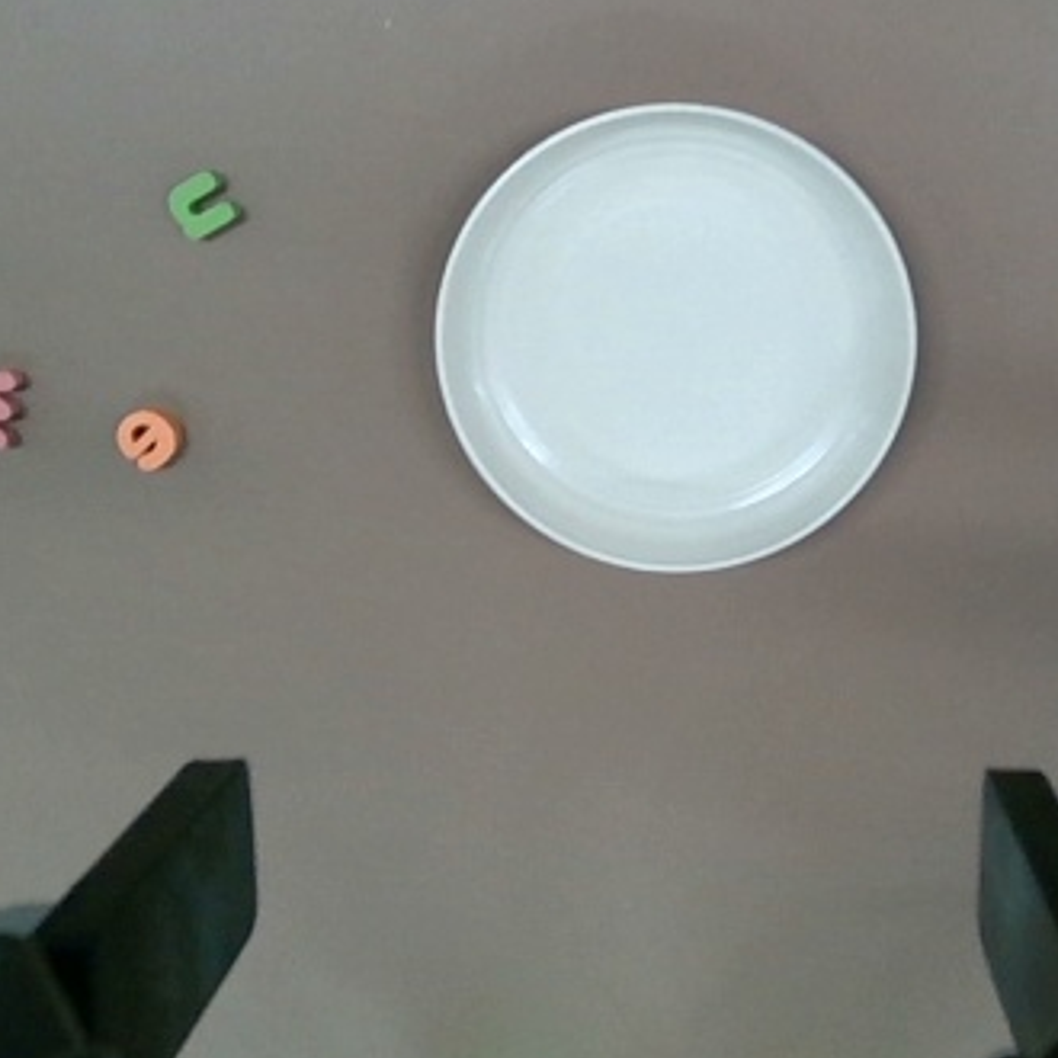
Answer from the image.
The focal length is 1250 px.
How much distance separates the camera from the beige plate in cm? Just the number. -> 53.1
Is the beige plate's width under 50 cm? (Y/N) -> Y
